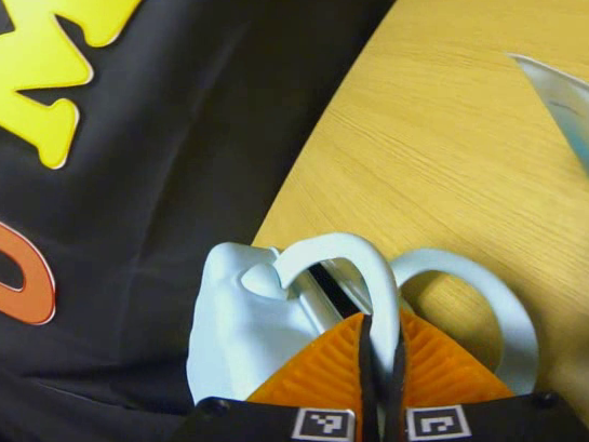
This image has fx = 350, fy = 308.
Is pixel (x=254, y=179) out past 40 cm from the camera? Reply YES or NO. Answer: YES
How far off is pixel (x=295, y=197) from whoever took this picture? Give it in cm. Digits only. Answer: 51.6
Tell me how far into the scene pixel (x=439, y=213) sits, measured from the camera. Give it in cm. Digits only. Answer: 28.5
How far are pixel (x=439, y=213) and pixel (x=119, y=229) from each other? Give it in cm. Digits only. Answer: 47.2
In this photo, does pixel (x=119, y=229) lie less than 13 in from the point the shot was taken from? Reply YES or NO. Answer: NO
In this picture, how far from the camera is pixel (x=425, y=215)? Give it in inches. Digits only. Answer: 11.8
